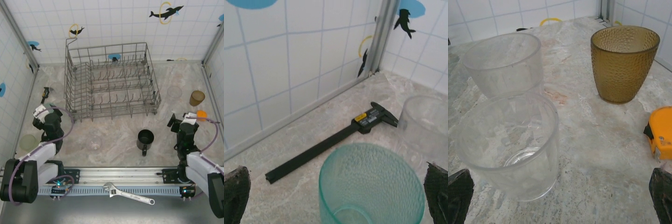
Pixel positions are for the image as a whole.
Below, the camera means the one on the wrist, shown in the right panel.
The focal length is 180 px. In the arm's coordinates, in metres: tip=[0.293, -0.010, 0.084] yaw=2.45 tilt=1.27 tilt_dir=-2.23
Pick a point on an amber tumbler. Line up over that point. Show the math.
Amber tumbler: at (624, 63)
Going straight down, the gripper lands at: (572, 223)
Gap right in the picture ≈ 0.064 m
Gap up in the picture ≈ 0.125 m
Picture right, in the arm's axes = (cos(yaw), sin(yaw)) = (cos(2.45), sin(2.45)) = (-0.770, 0.638)
Picture up, in the arm's axes = (-sin(yaw), cos(yaw)) = (-0.638, -0.770)
Move = gap right × picture right + gap up × picture up = 0.064 × (-0.770, 0.638) + 0.125 × (-0.638, -0.770) = (-0.129, -0.055) m
Target = tip + move = (0.293, -0.010) + (-0.129, -0.055) = (0.164, -0.065) m
Length of the move = √((-0.129)² + (-0.055)²) = 0.140 m
Lined up before moving (within 0.02 m)? 0.140 ≥ 0.02, so no
